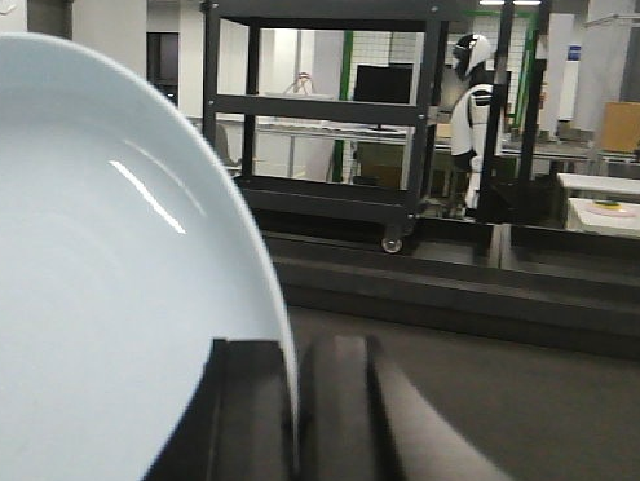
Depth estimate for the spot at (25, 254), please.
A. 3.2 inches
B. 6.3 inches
B.
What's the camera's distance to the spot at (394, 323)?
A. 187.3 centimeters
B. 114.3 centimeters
B.
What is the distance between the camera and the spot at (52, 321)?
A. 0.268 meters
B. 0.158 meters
B.
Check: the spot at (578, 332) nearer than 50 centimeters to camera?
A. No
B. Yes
A.
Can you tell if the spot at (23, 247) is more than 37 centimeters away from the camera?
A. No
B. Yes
A.
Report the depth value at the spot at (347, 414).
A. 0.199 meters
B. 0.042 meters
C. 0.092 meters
C.
